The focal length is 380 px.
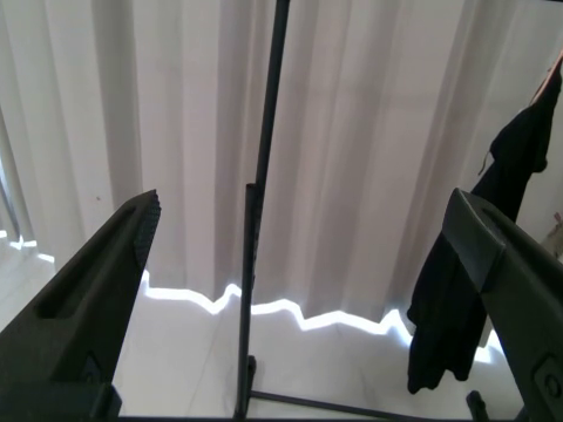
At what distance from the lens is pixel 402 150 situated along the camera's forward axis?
1.144m

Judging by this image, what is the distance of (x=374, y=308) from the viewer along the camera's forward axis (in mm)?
1423

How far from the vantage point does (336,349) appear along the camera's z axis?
1.333m

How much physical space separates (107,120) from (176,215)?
38.1 cm

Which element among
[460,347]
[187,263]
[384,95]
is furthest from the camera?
[187,263]

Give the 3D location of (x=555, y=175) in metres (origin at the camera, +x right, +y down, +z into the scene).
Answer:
(0.798, -0.104, 1.127)

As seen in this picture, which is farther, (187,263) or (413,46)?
(187,263)

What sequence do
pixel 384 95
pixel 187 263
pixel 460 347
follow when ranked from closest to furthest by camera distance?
pixel 460 347, pixel 384 95, pixel 187 263

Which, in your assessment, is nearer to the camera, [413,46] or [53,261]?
[413,46]

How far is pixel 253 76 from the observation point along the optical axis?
43.60 inches

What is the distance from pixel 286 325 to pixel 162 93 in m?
0.891

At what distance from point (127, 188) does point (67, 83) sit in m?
0.369

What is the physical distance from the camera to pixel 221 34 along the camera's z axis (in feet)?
3.350

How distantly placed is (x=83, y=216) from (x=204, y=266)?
1.561ft

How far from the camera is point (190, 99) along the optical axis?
3.666ft

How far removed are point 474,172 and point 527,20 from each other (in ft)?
1.325

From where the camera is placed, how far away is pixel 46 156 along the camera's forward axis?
1262mm

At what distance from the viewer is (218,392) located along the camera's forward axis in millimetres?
1162

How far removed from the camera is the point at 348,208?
125.8 cm

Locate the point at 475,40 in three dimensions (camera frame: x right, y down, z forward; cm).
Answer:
(50.2, -44.1, 99.6)

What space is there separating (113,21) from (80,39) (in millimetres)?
107

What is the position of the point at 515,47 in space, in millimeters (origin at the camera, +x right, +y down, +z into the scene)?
(596, -417, 983)

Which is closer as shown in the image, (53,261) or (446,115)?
(446,115)
